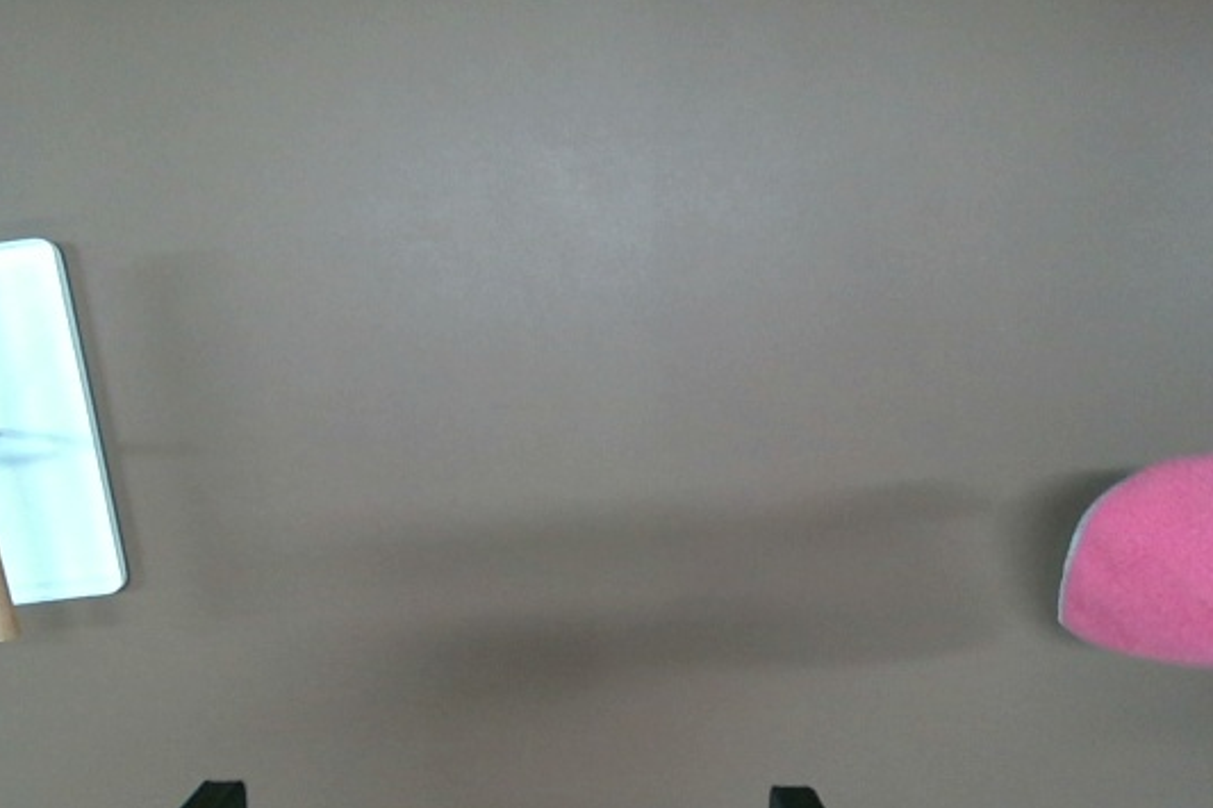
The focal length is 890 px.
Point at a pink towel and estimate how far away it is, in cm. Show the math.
Pixel: (1177, 574)
Opposite edges: (1174, 460), (1174, 661)
Apparent size = 661 − 460 = 201 px
True size ≈ 11.7 cm
Distance from the camera = focal length × true size ÷ apparent size = 890 × 11.7 ÷ 201 = 51.8 cm
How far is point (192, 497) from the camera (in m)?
0.597
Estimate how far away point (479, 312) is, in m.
0.572
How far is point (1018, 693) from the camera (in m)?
0.609
